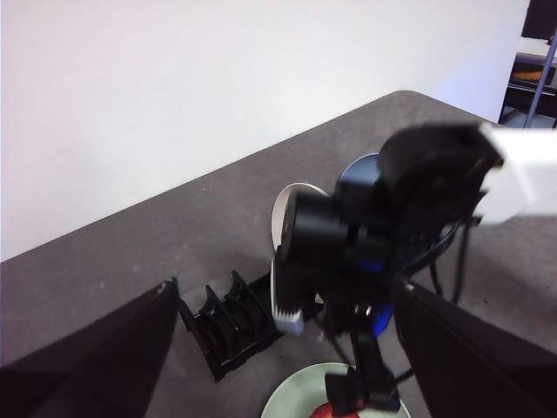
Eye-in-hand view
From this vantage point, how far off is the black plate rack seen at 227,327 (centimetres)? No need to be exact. I'd estimate 63 cm.
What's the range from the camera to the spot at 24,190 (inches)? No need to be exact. It's about 31 in away.
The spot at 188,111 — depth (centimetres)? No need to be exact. That's 88 cm.
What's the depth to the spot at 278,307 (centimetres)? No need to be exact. The spot at 278,307 sits about 36 cm away.
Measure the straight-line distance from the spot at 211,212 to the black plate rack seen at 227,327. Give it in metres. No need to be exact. Estimated: 0.32 m.
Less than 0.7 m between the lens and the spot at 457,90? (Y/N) N.
